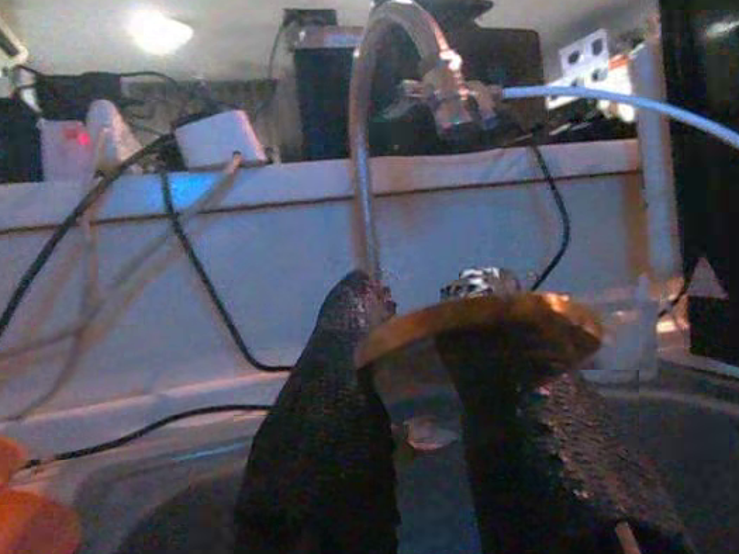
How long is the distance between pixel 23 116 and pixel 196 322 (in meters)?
0.251

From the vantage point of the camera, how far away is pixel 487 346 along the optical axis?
0.066 meters

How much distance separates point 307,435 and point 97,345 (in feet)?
1.593

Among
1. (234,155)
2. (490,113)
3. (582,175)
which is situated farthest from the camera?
(582,175)

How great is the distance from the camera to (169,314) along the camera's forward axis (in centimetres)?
50.5

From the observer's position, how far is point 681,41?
52.2 centimetres

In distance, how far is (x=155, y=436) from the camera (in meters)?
0.500

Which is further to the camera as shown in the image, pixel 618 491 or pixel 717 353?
pixel 717 353

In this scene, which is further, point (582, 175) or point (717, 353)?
point (582, 175)

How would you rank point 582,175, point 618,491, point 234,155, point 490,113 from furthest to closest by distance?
point 582,175 → point 234,155 → point 490,113 → point 618,491

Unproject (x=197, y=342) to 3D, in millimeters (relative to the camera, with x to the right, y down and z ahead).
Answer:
(-157, 60, 518)

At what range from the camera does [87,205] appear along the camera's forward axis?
45.5cm

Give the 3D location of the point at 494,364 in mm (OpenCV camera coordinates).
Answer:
(15, 10, 68)

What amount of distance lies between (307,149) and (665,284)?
16.39 inches

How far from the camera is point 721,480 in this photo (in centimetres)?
44.7

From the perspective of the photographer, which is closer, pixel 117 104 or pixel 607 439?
pixel 607 439

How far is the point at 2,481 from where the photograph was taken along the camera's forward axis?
11.98 inches

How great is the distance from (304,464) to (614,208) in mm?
656

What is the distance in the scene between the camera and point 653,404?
1.631ft

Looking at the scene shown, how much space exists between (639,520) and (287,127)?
0.694 m

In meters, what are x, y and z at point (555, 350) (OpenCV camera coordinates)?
(0.022, 0.009, 0.066)

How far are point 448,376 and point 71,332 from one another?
19.10 inches

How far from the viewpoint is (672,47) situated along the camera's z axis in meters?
0.532
